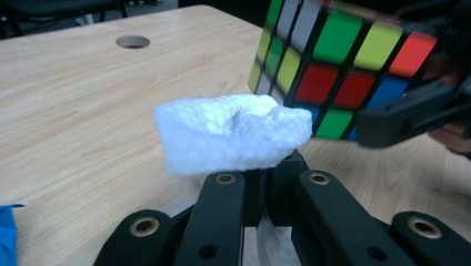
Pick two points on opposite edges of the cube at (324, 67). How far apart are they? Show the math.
Real size ≈ 7.5 cm
Opposite edges: (258, 48), (405, 91)
Size in pixels = √((405 − 258)² + (91 − 48)²) = 153 px
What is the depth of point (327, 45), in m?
0.091
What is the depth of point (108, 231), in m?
0.164
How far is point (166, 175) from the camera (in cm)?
20.4
